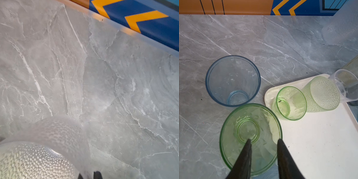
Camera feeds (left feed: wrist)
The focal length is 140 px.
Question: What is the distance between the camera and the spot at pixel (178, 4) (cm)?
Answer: Depth: 24.8 centimeters.

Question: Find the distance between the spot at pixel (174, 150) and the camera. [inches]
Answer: Approximately 11.2 inches.

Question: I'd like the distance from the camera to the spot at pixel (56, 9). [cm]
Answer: Depth: 32.5 centimeters.

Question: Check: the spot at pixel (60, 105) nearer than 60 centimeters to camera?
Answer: yep

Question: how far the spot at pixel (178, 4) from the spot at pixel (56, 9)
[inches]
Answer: 9.6 inches or so.

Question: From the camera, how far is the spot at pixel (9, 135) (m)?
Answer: That's 0.276 meters.

